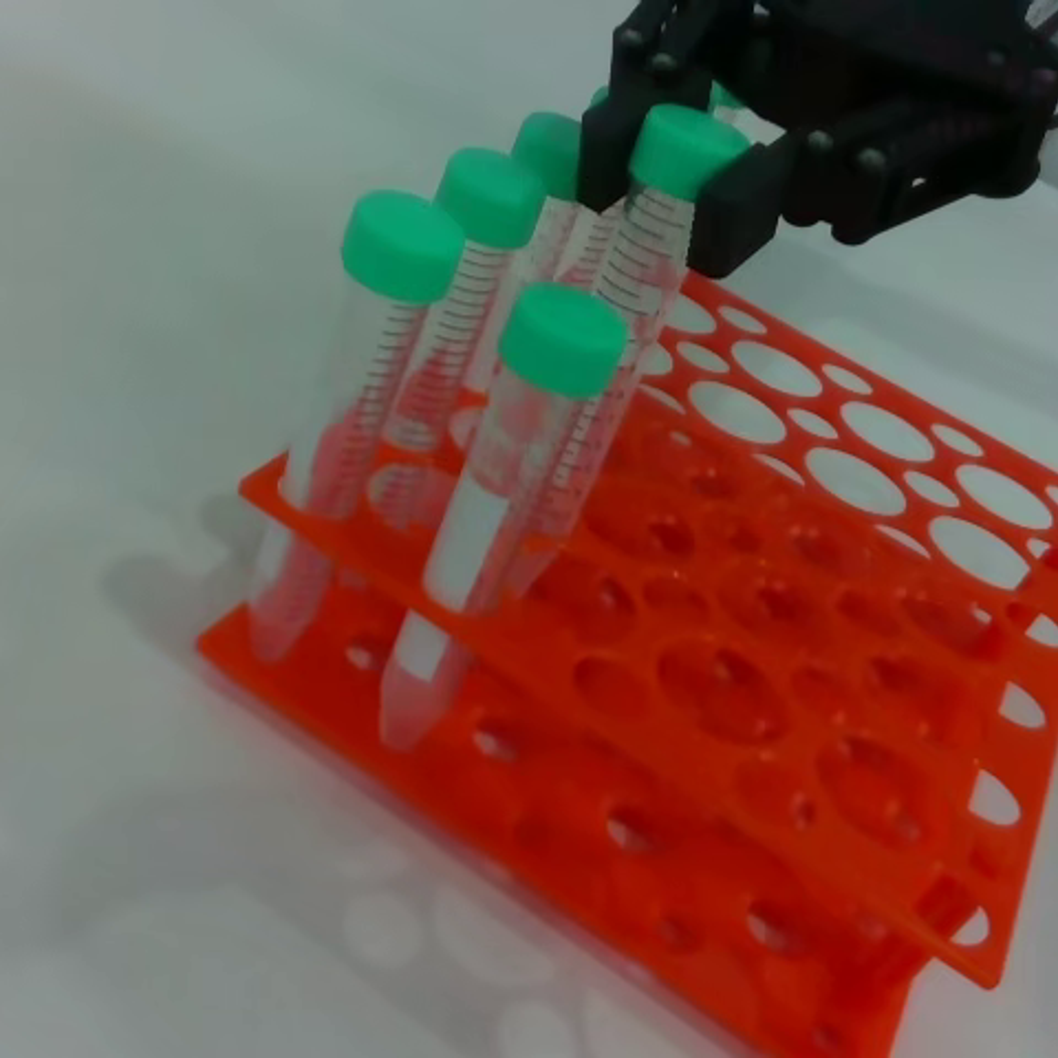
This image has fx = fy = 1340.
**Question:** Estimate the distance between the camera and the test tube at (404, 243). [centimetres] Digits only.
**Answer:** 22.8

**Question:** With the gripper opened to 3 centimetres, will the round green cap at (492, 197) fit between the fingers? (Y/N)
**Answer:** Y.

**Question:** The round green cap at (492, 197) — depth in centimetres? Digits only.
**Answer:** 25.5

